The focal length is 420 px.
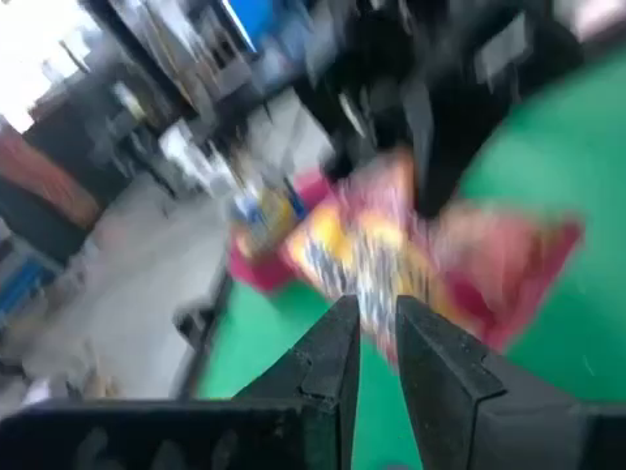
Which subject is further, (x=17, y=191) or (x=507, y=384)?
(x=17, y=191)

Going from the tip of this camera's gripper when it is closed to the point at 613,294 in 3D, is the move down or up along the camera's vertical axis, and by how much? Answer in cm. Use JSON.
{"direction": "down", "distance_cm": 2.6}

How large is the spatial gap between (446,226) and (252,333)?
1.450ft

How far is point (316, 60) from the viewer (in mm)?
281

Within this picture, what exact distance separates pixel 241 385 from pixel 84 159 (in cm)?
519.8

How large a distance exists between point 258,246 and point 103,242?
5.48 meters

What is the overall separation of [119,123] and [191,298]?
2.13 metres

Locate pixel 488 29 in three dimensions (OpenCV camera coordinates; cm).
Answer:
(8.9, -10.4, 20.8)

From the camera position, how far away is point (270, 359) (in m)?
0.53

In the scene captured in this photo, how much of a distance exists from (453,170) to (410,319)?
0.16 m

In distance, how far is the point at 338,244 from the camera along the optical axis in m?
0.20

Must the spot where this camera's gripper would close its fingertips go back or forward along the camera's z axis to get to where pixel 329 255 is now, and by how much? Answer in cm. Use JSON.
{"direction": "forward", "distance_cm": 8.8}

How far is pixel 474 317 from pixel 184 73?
1143 mm

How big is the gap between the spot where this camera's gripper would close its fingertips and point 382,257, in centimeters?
8.0

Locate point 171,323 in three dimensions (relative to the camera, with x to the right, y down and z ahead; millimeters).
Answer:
(-939, 589, 2870)

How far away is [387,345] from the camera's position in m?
0.17

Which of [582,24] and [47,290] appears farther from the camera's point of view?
[47,290]

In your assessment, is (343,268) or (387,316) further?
(343,268)

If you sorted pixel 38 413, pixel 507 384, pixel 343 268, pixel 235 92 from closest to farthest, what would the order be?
pixel 38 413, pixel 507 384, pixel 343 268, pixel 235 92

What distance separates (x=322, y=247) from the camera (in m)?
0.20

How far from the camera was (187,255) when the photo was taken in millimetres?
3578

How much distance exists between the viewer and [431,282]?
0.590 ft

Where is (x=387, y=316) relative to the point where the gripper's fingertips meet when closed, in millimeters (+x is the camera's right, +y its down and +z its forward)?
(14, 13, 61)

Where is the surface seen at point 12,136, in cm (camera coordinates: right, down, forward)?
(-312.8, -102.7, 457.7)

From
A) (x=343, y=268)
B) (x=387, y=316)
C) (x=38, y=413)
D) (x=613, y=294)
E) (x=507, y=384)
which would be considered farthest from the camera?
(x=613, y=294)

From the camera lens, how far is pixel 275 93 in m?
1.02

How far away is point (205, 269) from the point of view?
314.4cm
